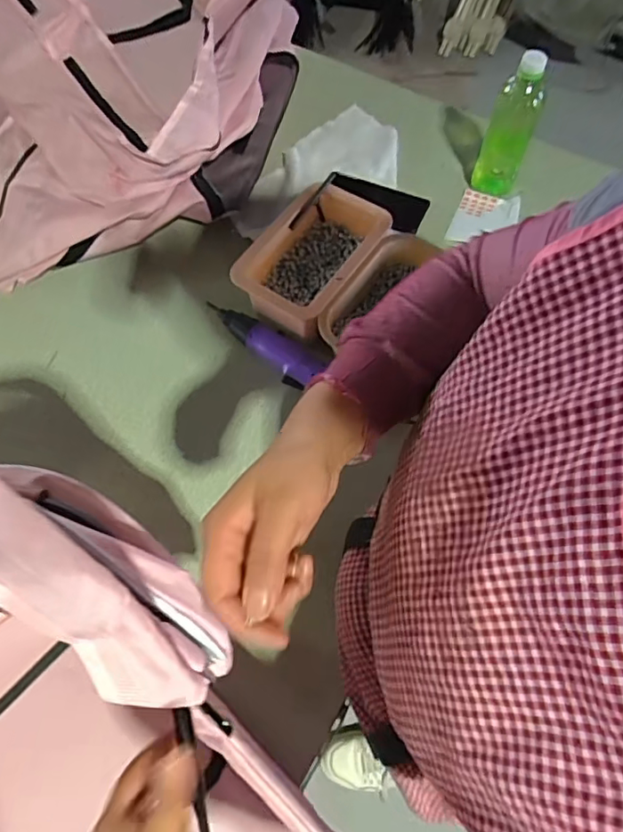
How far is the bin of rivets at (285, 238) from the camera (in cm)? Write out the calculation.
Edges: (349, 193), (263, 315)
Physical size: about 20.4 cm
Apparent size = sqrt((349 - 263)^2 + (315 - 193)^2) = 149 px
Focal length: about 570 px
Depth = focal length * physical size / apparent size = 570 * 20.4 / 149 = 78.0 cm
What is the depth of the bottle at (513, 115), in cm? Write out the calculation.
Edges: (537, 50), (488, 195)
Physical size: about 21.6 cm
Apparent size = sqrt((537 - 488)^2 + (195 - 50)^2) = 153 px
Depth = focal length * physical size / apparent size = 570 * 21.6 / 153 = 80.5 cm
